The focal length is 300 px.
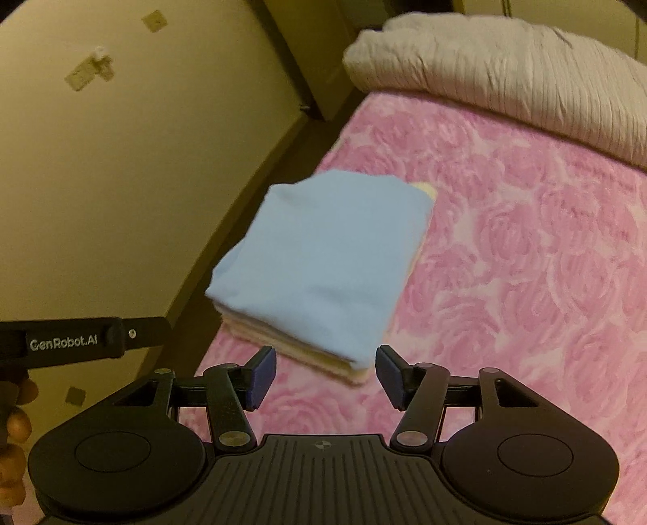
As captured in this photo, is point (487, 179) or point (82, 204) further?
point (82, 204)

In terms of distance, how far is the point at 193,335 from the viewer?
3.912 ft

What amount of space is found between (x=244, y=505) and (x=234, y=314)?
37.6 centimetres

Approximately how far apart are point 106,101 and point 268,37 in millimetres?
898

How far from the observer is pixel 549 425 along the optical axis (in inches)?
2.04

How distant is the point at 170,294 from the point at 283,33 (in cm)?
136.4

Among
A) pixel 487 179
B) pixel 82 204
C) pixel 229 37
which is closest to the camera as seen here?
pixel 487 179

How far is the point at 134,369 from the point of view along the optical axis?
3.616 feet

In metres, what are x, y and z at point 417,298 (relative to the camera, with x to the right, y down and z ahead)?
(0.130, 0.022, 0.410)

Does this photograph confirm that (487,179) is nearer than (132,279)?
Yes

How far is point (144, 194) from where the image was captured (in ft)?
3.216

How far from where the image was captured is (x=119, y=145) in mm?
820

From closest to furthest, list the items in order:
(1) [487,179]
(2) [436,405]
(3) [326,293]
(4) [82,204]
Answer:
(2) [436,405]
(3) [326,293]
(1) [487,179]
(4) [82,204]

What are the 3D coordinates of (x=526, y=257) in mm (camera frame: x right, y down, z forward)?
(304, -39, 383)

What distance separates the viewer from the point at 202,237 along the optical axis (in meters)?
1.292

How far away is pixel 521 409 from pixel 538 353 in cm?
35.1

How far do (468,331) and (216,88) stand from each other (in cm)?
133.7

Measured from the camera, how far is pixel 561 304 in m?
0.333

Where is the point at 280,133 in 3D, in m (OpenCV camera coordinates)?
(-0.246, -0.813, 1.486)

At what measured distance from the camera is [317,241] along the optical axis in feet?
1.309

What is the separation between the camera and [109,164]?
0.814 meters

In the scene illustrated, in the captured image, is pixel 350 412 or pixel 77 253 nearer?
pixel 350 412

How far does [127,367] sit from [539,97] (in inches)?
64.04
